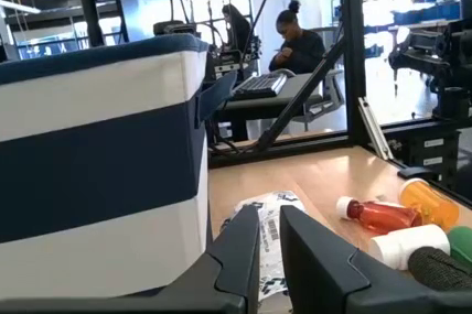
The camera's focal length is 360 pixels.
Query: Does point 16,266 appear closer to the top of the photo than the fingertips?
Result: No
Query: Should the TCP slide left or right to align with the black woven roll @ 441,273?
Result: Right
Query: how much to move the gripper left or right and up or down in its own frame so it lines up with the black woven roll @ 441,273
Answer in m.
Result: Right by 0.174 metres, down by 0.151 metres
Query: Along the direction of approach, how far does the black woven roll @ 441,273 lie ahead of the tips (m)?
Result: Roughly 0.163 metres
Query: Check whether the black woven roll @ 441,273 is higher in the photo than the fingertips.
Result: No
